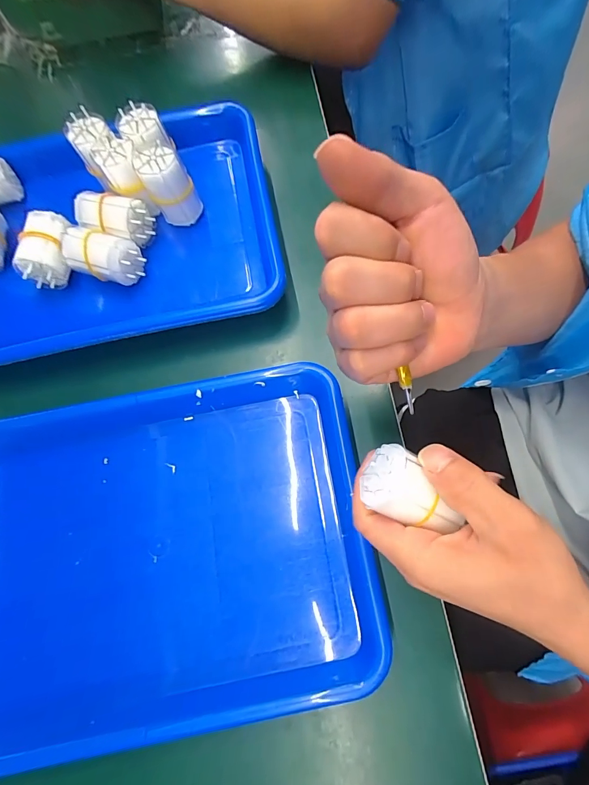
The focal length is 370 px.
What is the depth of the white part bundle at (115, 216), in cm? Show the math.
Edge pixels: (74, 200), (155, 230)
Physical span ≈ 8.2 cm
Span in the image = √((155 − 74)² + (230 − 200)²) = 86 px
Distance = focal length × physical span ÷ span in the image = 370 × 8.2 ÷ 86 = 35.3 cm
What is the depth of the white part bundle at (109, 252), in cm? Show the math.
Edge pixels: (61, 244), (144, 269)
Physical span ≈ 7.9 cm
Span in the image = √((144 − 61)² + (269 − 244)²) = 87 px
Distance = focal length × physical span ÷ span in the image = 370 × 7.9 ÷ 87 = 33.6 cm
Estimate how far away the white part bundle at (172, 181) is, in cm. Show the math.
Edge pixels: (150, 148), (191, 226)
Physical span ≈ 8.3 cm
Span in the image = √((191 − 150)² + (226 − 148)²) = 88 px
Distance = focal length × physical span ÷ span in the image = 370 × 8.3 ÷ 88 = 34.9 cm
